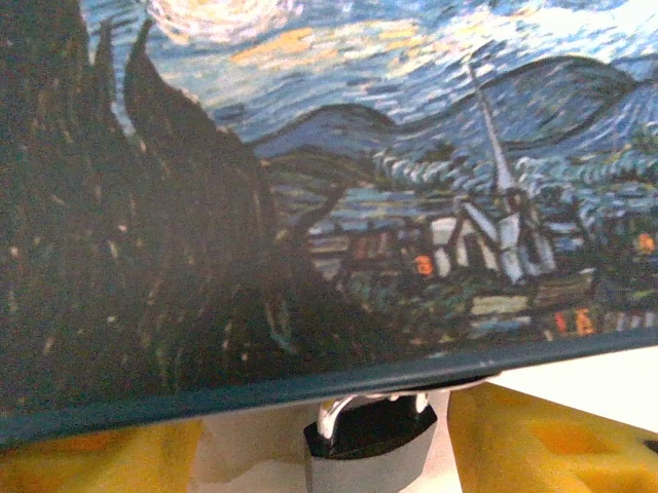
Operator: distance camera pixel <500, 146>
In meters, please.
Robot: Depth: 0.059 meters.
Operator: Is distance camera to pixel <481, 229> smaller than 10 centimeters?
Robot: yes
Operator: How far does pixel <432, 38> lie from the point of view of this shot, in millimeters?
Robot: Pixel <432, 38> sits about 63 millimeters away.
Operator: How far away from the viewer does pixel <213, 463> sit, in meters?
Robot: Close to 0.110 meters.
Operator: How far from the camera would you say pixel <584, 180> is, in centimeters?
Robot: Approximately 5.9 centimeters.
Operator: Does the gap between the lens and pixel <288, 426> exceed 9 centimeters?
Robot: yes
